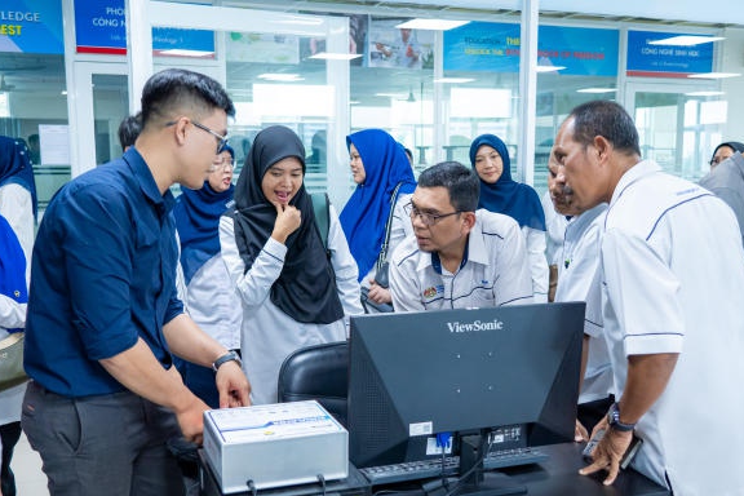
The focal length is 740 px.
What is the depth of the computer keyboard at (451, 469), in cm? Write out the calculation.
Endpoints: (367, 478), (544, 452)
Real size ~ 38.0 cm
Apparent size = sqrt((544 - 367)**2 + (478 - 452)**2) = 179 px
Distance = focal length * real size / apparent size = 740 * 38.0 / 179 = 157.1 cm
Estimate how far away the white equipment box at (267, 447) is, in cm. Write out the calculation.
Endpoints: (203, 453), (349, 440)
Real size ~ 25.8 cm
Apparent size = sqrt((349 - 203)**2 + (453 - 440)**2) = 147 px
Distance = focal length * real size / apparent size = 740 * 25.8 / 147 = 129.9 cm
